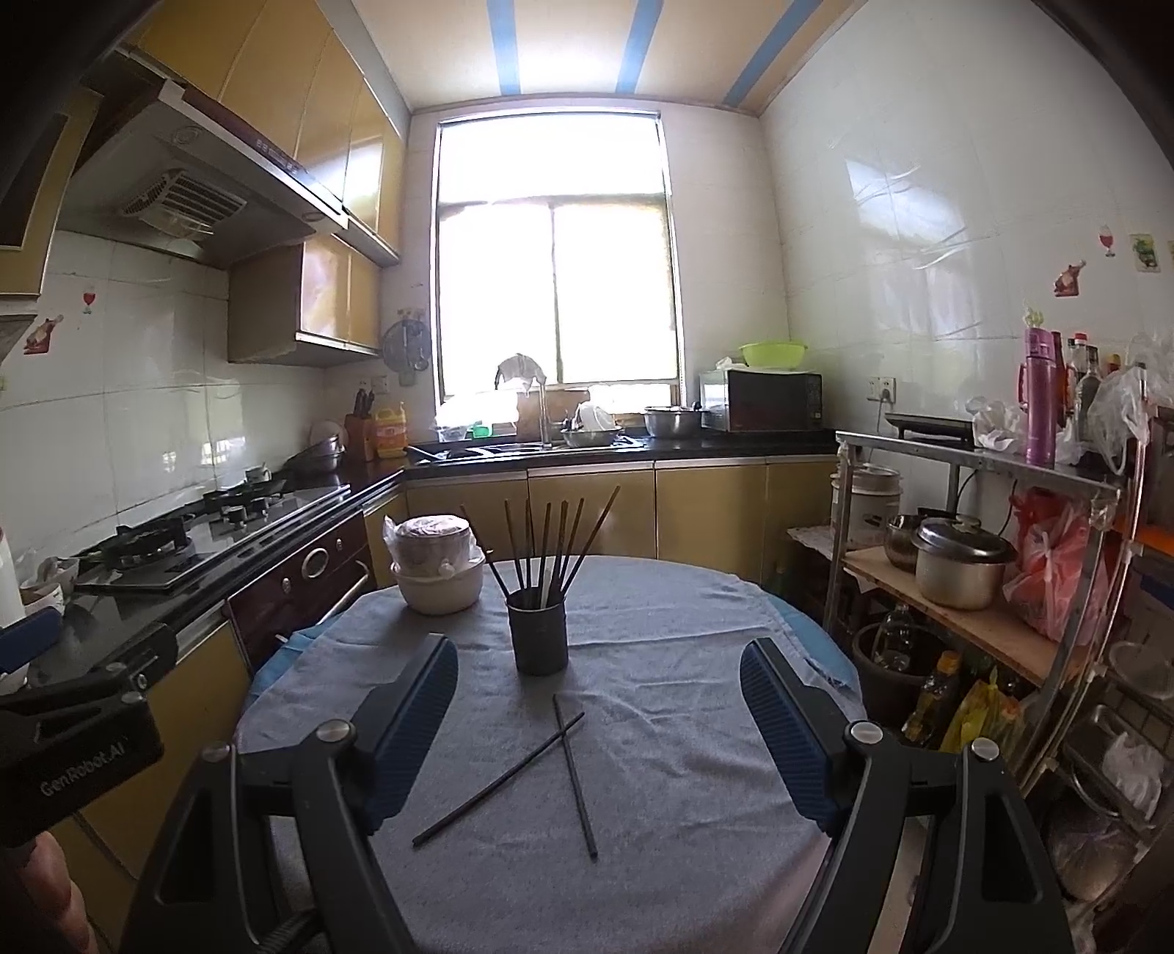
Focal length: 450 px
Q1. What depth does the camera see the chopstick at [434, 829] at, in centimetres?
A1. 32.3 centimetres

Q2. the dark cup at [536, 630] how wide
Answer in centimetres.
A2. 7.4 centimetres

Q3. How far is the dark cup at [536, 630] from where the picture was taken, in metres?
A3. 0.566 metres

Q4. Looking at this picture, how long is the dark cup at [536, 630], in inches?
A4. 4.8 inches

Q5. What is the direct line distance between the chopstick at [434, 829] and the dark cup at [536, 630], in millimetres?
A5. 290 millimetres

